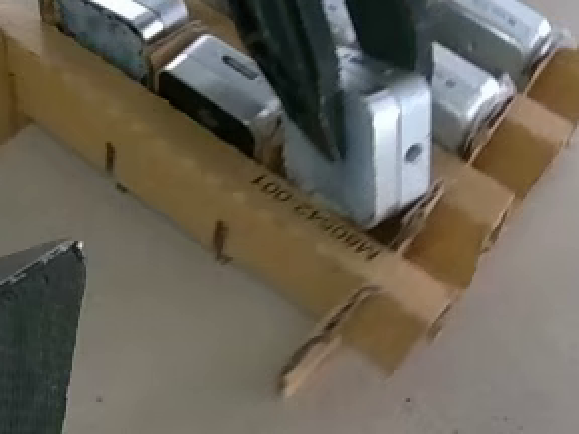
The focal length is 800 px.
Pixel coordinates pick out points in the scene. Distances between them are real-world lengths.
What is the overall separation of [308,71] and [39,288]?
134 mm

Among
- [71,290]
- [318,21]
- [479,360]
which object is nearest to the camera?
[71,290]

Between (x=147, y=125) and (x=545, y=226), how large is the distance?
0.15 meters

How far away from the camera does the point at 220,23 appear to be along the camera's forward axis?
0.27m

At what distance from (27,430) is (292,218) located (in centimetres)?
15.6

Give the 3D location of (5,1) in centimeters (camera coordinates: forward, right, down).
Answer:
(26.6, -9.6, -7.3)

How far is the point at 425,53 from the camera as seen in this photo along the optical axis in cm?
22.8

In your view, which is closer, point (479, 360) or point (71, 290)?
point (71, 290)

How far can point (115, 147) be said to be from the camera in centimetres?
25.7

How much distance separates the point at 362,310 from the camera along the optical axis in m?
0.23

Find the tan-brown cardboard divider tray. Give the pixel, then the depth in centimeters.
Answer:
(157,171), 24.8 centimeters

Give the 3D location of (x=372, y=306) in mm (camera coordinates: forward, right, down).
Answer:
(231, 24, 26)

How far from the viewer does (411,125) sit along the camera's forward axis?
22.3 centimetres

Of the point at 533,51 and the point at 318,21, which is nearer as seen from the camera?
the point at 318,21

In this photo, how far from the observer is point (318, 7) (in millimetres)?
209

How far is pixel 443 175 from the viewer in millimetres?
247

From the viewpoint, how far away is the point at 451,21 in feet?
0.92
